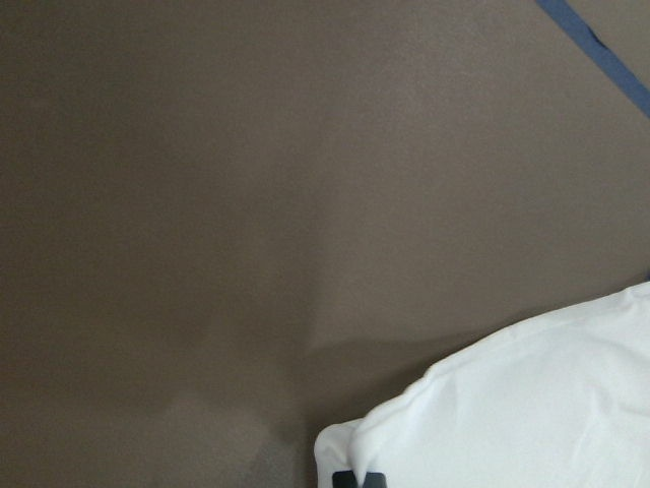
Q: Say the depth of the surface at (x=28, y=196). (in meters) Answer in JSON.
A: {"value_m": 0.134}
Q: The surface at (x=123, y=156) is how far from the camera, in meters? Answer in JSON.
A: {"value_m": 0.142}
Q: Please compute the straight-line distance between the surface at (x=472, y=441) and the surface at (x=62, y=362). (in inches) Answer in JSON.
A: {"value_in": 6.2}
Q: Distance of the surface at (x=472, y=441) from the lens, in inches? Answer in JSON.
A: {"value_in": 7.8}
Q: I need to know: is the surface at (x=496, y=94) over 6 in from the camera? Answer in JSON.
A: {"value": true}
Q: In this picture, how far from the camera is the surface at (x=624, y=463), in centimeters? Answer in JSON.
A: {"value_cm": 23.7}
